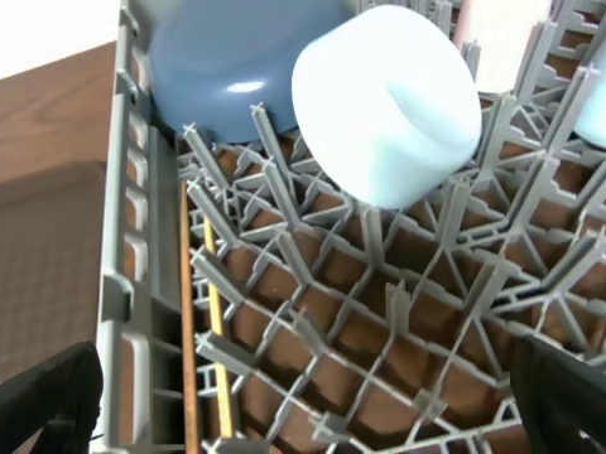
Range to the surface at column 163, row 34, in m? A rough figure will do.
Maybe 0.34 m.
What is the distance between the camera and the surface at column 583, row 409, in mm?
I'd estimate 68 mm.
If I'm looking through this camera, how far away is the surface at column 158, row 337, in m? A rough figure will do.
Estimated at 0.28 m.
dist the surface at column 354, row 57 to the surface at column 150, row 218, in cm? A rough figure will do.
Close to 19 cm.
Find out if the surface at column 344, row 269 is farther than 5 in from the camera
Yes.
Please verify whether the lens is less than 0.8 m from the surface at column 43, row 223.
Yes.
